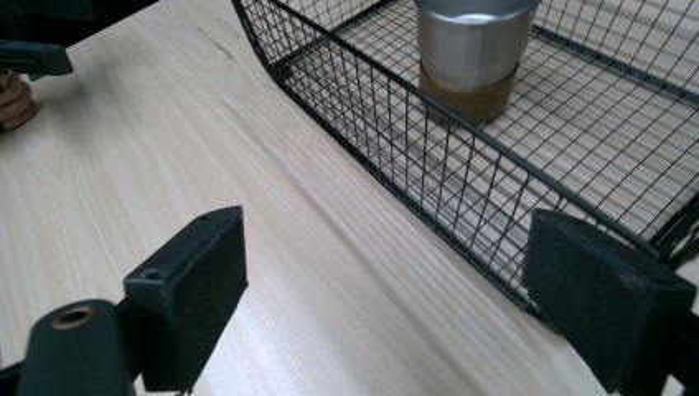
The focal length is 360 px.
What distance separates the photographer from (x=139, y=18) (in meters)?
0.459

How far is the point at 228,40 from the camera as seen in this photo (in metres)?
0.398

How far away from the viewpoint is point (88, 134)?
0.347m

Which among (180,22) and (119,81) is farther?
(180,22)

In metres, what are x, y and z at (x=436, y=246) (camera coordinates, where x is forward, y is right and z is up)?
(0.229, 0.056, -0.031)

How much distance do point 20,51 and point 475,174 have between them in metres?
0.365

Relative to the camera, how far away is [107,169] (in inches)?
12.45

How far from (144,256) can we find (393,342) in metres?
0.188

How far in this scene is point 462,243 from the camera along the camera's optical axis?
0.220 meters

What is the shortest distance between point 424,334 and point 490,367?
37 millimetres

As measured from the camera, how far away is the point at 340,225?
0.249 metres

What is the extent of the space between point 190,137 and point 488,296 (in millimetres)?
274

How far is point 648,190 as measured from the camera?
225 mm

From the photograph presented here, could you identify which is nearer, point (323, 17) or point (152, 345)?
point (152, 345)

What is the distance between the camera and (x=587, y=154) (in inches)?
9.54

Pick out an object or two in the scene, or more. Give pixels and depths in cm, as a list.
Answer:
- basket [396,157]: 27.0 cm

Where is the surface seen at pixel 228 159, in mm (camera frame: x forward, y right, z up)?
(300, -101, 32)

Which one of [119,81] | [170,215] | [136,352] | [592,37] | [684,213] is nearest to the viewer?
[136,352]
